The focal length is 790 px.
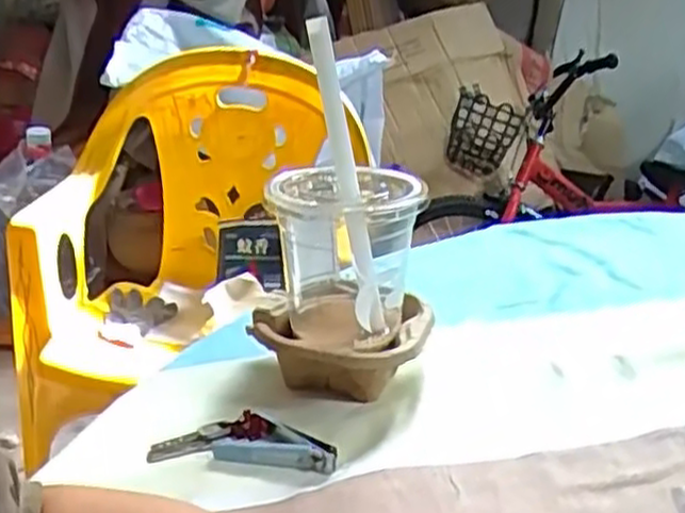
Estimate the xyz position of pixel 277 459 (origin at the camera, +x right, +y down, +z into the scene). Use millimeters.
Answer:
(-34, 107, 417)

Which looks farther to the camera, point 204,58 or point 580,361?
point 204,58

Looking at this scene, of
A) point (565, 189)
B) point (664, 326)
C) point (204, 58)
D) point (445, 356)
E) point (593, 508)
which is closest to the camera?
point (593, 508)

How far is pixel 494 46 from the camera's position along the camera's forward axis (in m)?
2.535

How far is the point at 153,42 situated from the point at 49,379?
1.540 m

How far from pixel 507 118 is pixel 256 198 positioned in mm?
851

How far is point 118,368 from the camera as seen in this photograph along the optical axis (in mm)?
1415

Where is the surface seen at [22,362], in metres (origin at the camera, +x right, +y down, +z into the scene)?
(-0.562, 0.186, 1.393)

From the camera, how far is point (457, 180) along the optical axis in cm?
223.7

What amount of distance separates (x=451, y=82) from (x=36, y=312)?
1.629 m

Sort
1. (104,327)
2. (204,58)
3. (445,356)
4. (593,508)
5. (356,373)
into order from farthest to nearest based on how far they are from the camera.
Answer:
(204,58), (104,327), (445,356), (356,373), (593,508)

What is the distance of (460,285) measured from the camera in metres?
0.635

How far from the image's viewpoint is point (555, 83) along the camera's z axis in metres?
2.176

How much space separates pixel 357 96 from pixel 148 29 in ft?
2.690

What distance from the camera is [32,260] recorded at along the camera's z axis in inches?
50.99

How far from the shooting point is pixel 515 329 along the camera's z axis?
1.887ft

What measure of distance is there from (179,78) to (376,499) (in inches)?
53.25

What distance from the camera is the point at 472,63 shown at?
8.289 ft

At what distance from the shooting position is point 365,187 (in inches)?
18.83

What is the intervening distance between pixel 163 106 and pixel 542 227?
3.643 ft

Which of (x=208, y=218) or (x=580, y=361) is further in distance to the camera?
(x=208, y=218)

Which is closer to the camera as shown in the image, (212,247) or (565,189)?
(212,247)

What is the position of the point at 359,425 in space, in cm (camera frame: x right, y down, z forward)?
(1.0, 9.8, 45.8)
